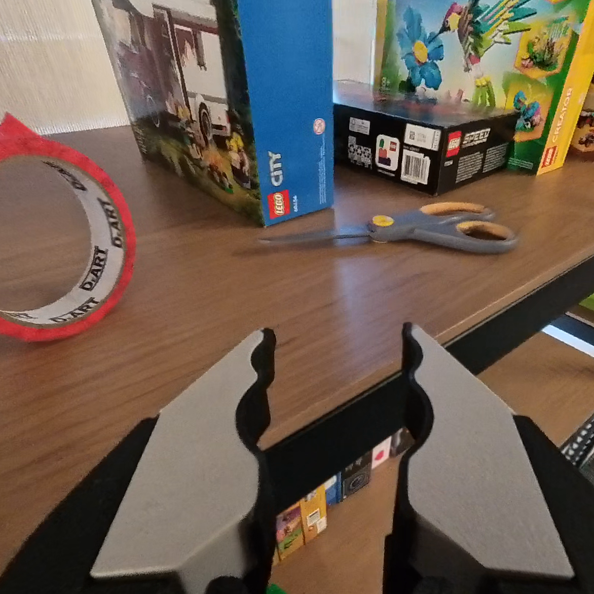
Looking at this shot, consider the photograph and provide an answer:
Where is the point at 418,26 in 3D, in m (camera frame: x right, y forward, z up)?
(0.148, 0.527, 0.307)

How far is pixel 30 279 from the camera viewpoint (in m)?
0.293

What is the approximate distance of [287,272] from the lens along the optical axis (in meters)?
0.290

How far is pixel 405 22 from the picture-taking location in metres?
0.541

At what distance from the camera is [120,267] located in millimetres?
253

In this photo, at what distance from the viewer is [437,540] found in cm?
5.9

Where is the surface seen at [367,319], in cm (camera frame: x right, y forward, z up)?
(4.3, 23.8, -1.5)

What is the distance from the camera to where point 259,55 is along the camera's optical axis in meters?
0.300

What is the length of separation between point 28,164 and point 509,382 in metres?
0.932

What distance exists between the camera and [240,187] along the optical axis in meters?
0.360

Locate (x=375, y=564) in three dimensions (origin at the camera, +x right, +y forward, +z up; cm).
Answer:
(12.4, 56.5, -41.9)

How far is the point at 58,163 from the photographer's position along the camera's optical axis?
22.1cm

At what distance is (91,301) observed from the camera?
24.7cm
